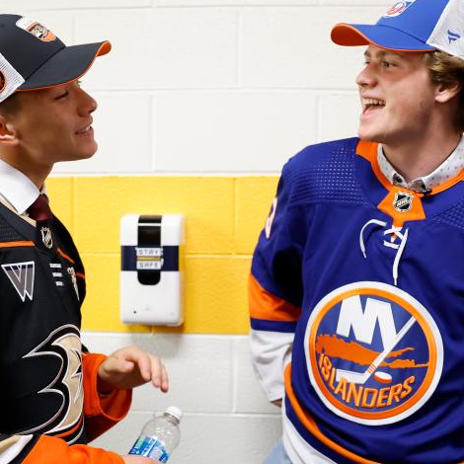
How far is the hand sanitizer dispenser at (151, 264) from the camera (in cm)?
172.8
